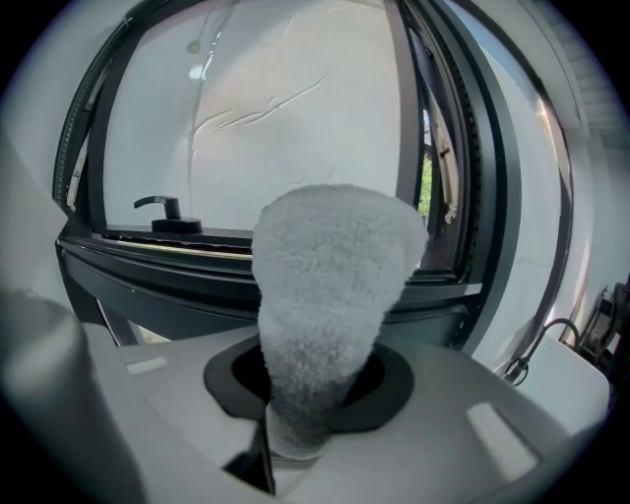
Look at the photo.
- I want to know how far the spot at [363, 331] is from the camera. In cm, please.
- 5.8 cm.
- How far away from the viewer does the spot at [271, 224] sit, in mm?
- 63 mm.
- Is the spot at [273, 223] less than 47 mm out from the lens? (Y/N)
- N.
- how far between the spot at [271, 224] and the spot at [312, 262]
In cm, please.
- 2.4 cm.
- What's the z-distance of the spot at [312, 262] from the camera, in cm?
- 5.8 cm.
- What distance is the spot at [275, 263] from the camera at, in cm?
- 6.2 cm.
